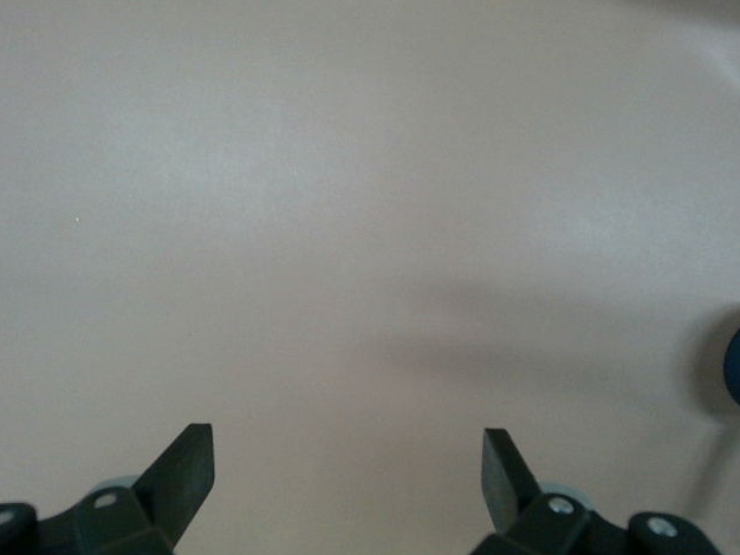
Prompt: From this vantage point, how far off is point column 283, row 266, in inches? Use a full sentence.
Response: The depth of point column 283, row 266 is 23.9 inches.

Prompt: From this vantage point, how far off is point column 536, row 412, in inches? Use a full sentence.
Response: The depth of point column 536, row 412 is 24.9 inches.

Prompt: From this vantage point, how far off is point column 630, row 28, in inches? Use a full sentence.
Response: The depth of point column 630, row 28 is 22.7 inches.

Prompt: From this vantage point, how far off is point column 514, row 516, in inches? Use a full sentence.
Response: The depth of point column 514, row 516 is 4.5 inches.

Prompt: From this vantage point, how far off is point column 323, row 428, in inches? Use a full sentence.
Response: The depth of point column 323, row 428 is 24.9 inches.

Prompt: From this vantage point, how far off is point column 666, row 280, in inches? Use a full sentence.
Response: The depth of point column 666, row 280 is 24.2 inches.

